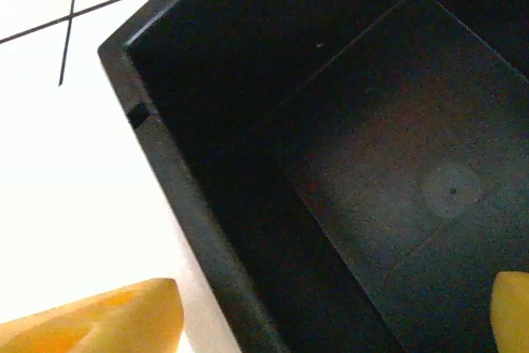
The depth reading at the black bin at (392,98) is 17.8 cm.
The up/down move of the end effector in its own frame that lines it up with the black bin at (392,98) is 0.9 cm up.
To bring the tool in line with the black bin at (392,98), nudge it right.
